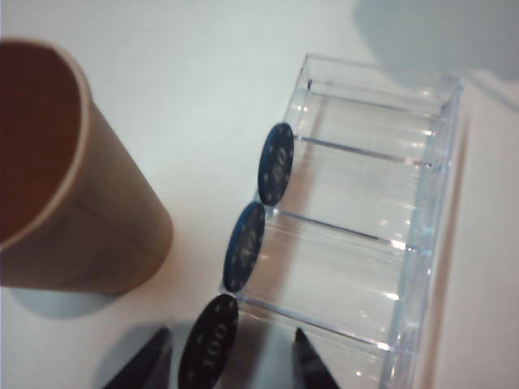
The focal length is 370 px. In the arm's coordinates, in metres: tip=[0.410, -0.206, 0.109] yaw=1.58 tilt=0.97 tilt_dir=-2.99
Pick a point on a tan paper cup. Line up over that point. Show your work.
Tan paper cup: pixel (89, 244)
Where the gripper would land: (275, 355)
Offset right in the picture ≈ -0.045 m
Offset up in the picture ≈ 0.027 m
Picture right, in the arm's axes = (cos(yaw), sin(yaw)) = (cos(1.58), sin(1.58)) = (-0.009, 1.000)
Picture up, in the arm's axes = (-sin(yaw), cos(yaw)) = (-1.000, -0.009)
Move = offset right · picture right + offset up · picture up = -0.045 · (-0.009, 1.000) + 0.027 · (-1.000, -0.009) = (-0.027, -0.045) m
New position = tip + move = (0.410, -0.206) + (-0.027, -0.045) = (0.383, -0.251) m
Length of the move = √((-0.027)² + (-0.045)²) = 0.052 m
Lined up to begin with (within 0.02 m)? 0.052 ≥ 0.02, so no
